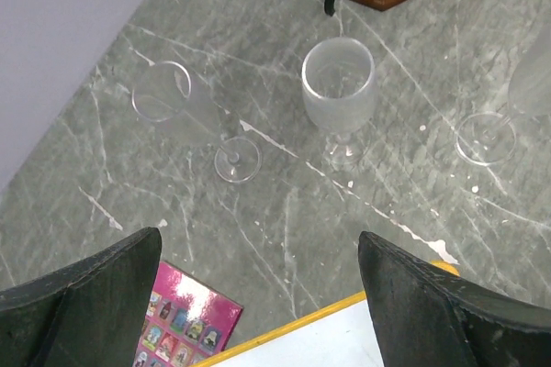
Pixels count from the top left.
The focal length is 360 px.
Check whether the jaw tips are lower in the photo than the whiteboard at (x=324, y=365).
no

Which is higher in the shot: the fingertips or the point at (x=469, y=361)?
the fingertips

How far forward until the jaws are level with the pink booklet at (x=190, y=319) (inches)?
3.6 inches

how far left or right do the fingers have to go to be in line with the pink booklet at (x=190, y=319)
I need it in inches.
3.7 inches left

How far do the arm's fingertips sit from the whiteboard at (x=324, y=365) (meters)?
0.220 meters

